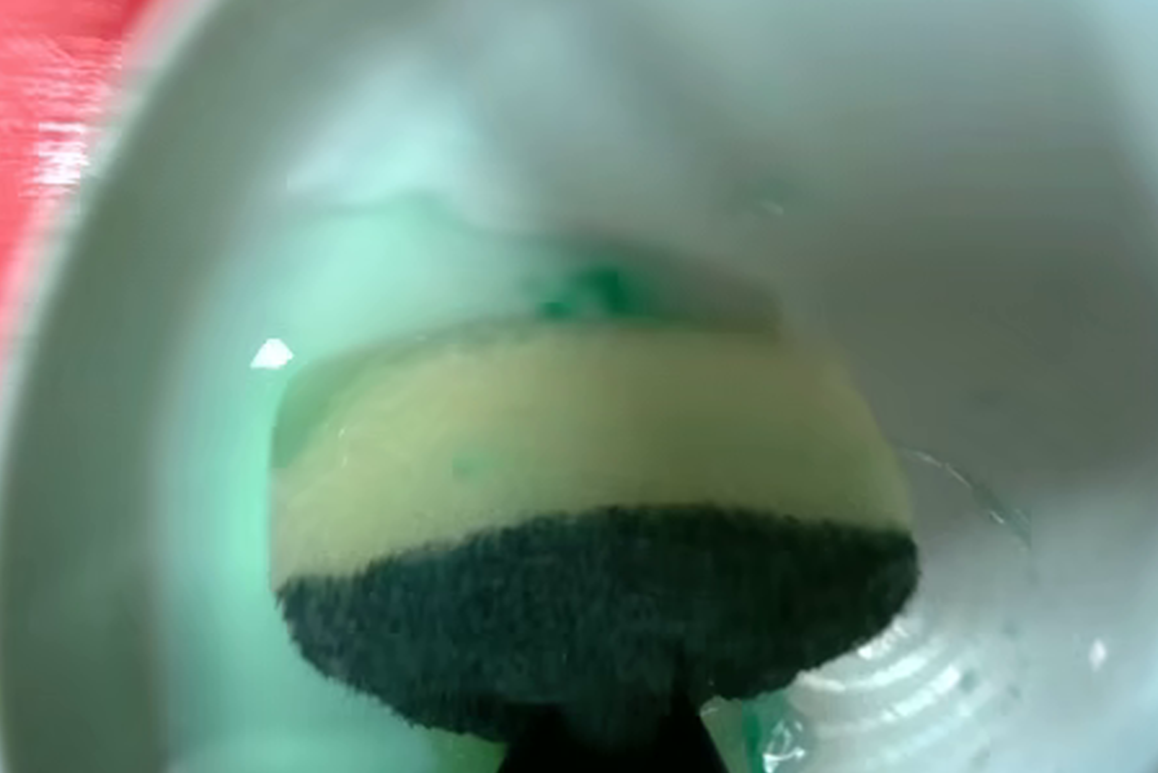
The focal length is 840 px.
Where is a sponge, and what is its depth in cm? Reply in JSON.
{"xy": [593, 510], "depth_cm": 8.7}
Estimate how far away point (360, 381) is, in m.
0.087
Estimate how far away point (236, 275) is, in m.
0.080
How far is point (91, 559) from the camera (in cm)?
8.7
